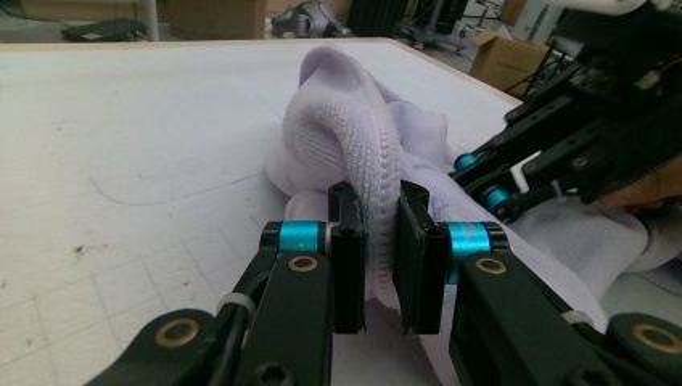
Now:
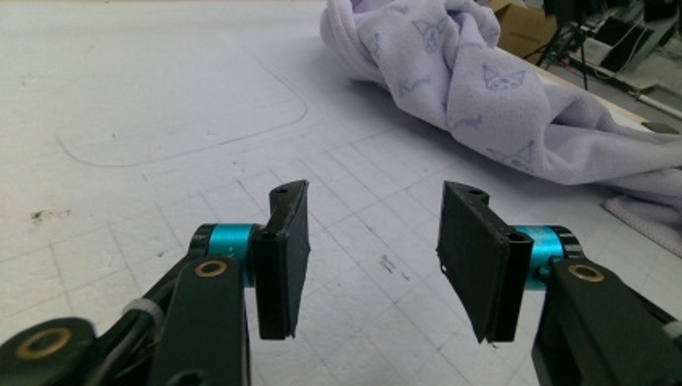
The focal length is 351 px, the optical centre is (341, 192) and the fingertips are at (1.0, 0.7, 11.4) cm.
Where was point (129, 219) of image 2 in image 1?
[158, 252]
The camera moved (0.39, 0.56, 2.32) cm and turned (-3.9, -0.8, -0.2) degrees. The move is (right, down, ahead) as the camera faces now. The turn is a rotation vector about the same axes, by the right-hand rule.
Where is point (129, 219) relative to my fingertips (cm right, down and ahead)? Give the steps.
Match in image 1: (158, 252)
Lens distortion: small
With the camera's turn undone = (158, 252) rotated by (3.9, 0.8, 0.2) degrees = (166, 227)
Disparity in x = 166 - 129 = 37 px
Pixels from centre = 166 - 341 = -175 px
Depth = (focal length · move right - pixels from centre · move ahead) / disparity = (351 · 0.39 - (-175) · 2.32) / 37 = (136.89 - (-406)) / 37 = 542.89 / 37 = 14.7 cm
Right of the camera = (x - centre x) · depth / focal length = (129 - 341) · 14.7 / 351 = -8.9 cm
Down from the camera = (y - centre y) · depth / focal length = (219 - 192) · 14.7 / 351 = 1.1 cm
From the fingertips = (right, down, depth) - fingertips = (-8.9, 1.1, 14.7) - (1.0, 0.7, 11.4) = (-9.9, 0.4, 3.3) cm
Between the fingers? no
